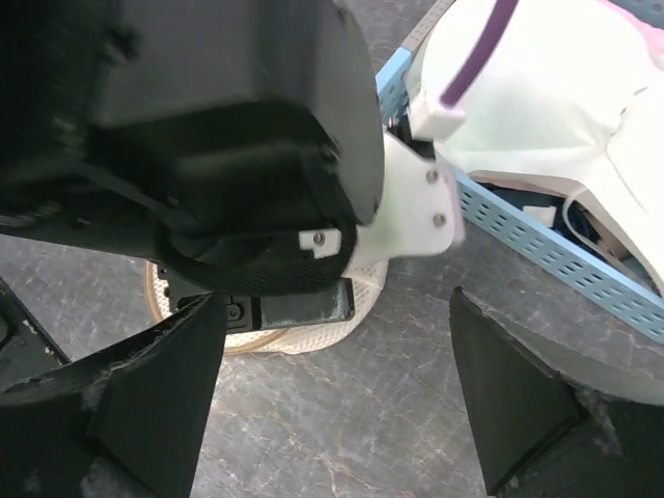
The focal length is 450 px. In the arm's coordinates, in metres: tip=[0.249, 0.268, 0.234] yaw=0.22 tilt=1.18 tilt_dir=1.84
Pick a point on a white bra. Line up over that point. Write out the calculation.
White bra: at (651, 142)
Where the gripper would land: (370, 349)
Gap right in the image ≈ 0.189 m
Gap up in the image ≈ 0.124 m
Image right, in the arm's axes = (cos(yaw), sin(yaw)) = (cos(0.22), sin(0.22)) = (0.976, 0.218)
Image up, in the arm's axes = (-sin(yaw), cos(yaw)) = (-0.218, 0.976)
Move = gap right × image right + gap up × image up = 0.189 × (0.976, 0.218) + 0.124 × (-0.218, 0.976) = (0.157, 0.162) m
New position = tip + move = (0.249, 0.268) + (0.157, 0.162) = (0.406, 0.430) m
Length of the move = √(0.157² + 0.162²) = 0.226 m
Lined up to begin with (within 0.02 m)? 0.226 ≥ 0.02, so no
